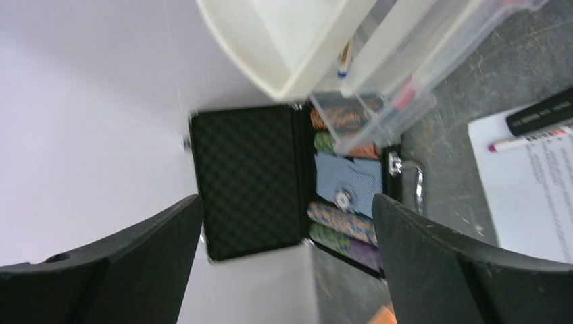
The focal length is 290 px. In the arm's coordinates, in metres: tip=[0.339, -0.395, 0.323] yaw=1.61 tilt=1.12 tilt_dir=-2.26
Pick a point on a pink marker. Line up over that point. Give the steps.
Pink marker: pixel (521, 141)
Where the gripper would land: (519, 142)
Gap right in the picture ≈ 0.001 m
Gap up in the picture ≈ 0.001 m
Picture right, in the arm's axes = (cos(yaw), sin(yaw)) = (cos(1.61), sin(1.61)) = (-0.039, 0.999)
Picture up, in the arm's axes = (-sin(yaw), cos(yaw)) = (-0.999, -0.039)
Move = gap right · picture right + gap up · picture up = 0.001 · (-0.039, 0.999) + 0.001 · (-0.999, -0.039) = (-0.001, 0.001) m
Goal = tip + move = (0.339, -0.395) + (-0.001, 0.001) = (0.338, -0.394) m
Distance to move = √((-0.001)² + 0.001²) = 0.001 m
Lined up before moving (within 0.02 m)? 0.001 < 0.02, so yes
